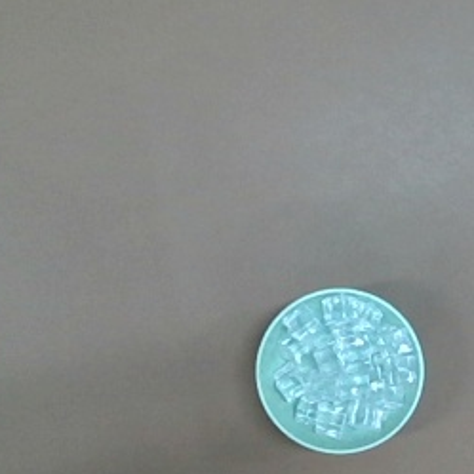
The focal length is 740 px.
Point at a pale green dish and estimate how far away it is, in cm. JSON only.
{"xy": [271, 358], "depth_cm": 59.8}
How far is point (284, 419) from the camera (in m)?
0.601
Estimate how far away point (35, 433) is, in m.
0.646
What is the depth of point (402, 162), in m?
0.623
